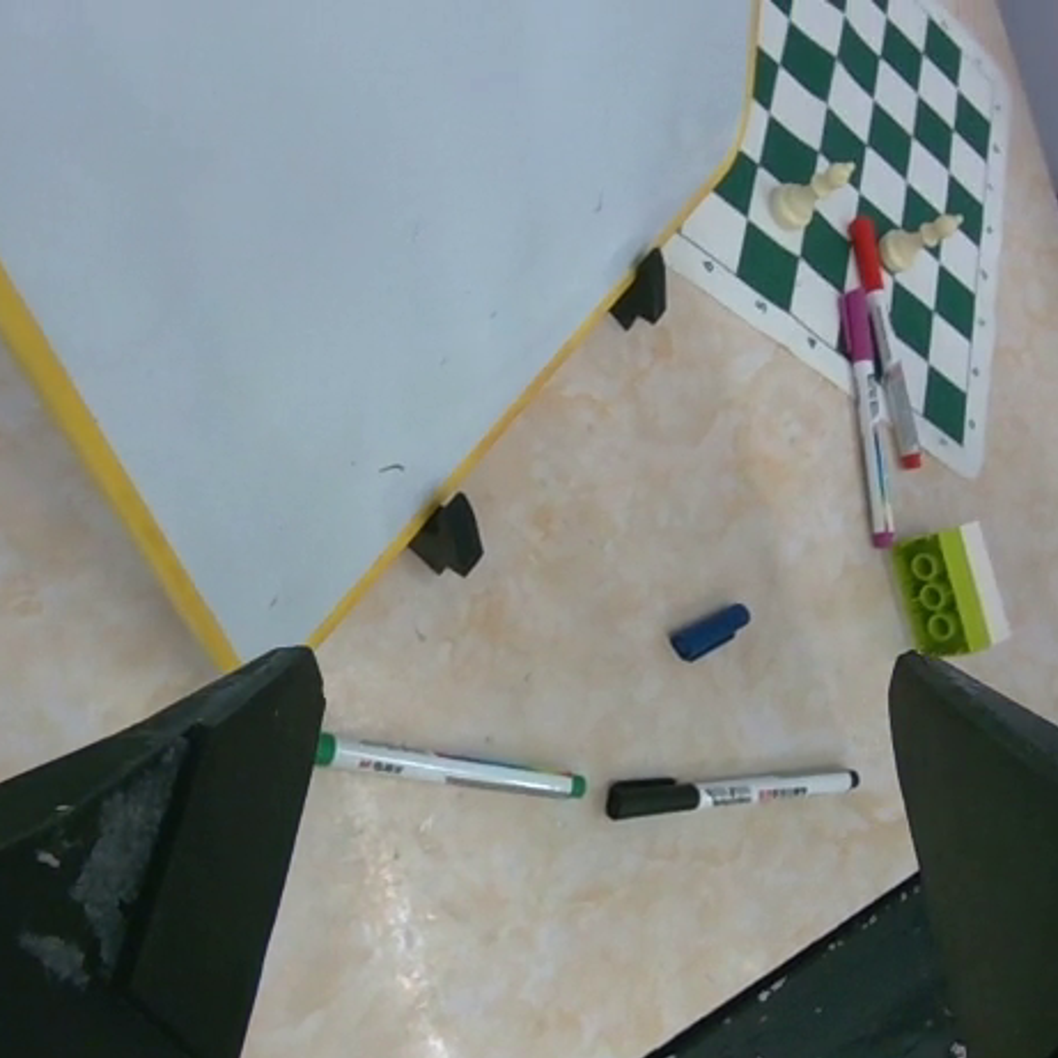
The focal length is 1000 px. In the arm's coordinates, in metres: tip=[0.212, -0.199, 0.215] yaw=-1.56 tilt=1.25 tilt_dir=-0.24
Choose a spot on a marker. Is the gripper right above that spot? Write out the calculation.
Marker: pixel (639, 797)
Where the gripper would land: (213, 766)
Error right in the picture: about 0.159 m
Error up in the picture: about -0.004 m
Picture right, in the arm's axes = (cos(yaw), sin(yaw)) = (cos(-1.56), sin(-1.56)) = (0.011, -1.000)
Picture up, in the arm's axes = (-sin(yaw), cos(yaw)) = (1.000, 0.011)
Move = error right * picture right + error up * picture up = 0.159 * (0.011, -1.000) + (-0.004) * (1.000, 0.011) = (-0.002, -0.159) m
Target = tip + move = (0.212, -0.199) + (-0.002, -0.159) = (0.210, -0.358) m
Length of the move = sqrt((-0.002)^2 + (-0.159)^2) = 0.159 m
Lined up (within 0.02 m)? 0.159 >= 0.02, so no
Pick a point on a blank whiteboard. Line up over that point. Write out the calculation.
Blank whiteboard: pixel (320, 205)
Where the gripper would land: (213, 766)
Error right in the picture: about -0.022 m, ignoring height (the point only appears right of the landing spot because of the viewpoint)
Error up in the picture: about 0.124 m
Picture right, in the arm's axes = (cos(yaw), sin(yaw)) = (cos(-1.56), sin(-1.56)) = (0.011, -1.000)
Picture up, in the arm's axes = (-sin(yaw), cos(yaw)) = (1.000, 0.011)
Move = error right * picture right + error up * picture up = -0.022 * (0.011, -1.000) + 0.124 * (1.000, 0.011) = (0.124, 0.023) m
Target = tip + move = (0.212, -0.199) + (0.124, 0.023) = (0.336, -0.176) m
Length of the move = sqrt(0.124^2 + 0.023^2) = 0.126 m
Lined up before the move (within 0.02 m)? 0.126 >= 0.02, so no
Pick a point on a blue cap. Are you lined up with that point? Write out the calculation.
Blue cap: pixel (691, 641)
Where the gripper would land: (213, 766)
Error right in the picture: about 0.187 m
Error up in the picture: about 0.061 m
Picture right, in the arm's axes = (cos(yaw), sin(yaw)) = (cos(-1.56), sin(-1.56)) = (0.011, -1.000)
Picture up, in the arm's axes = (-sin(yaw), cos(yaw)) = (1.000, 0.011)
Move = error right * picture right + error up * picture up = 0.187 * (0.011, -1.000) + 0.061 * (1.000, 0.011) = (0.063, -0.186) m
Target = tip + move = (0.212, -0.199) + (0.063, -0.186) = (0.275, -0.385) m
Length of the move = sqrt(0.063^2 + (-0.186)^2) = 0.196 m
Lined up (within 0.02 m)? 0.196 >= 0.02, so no
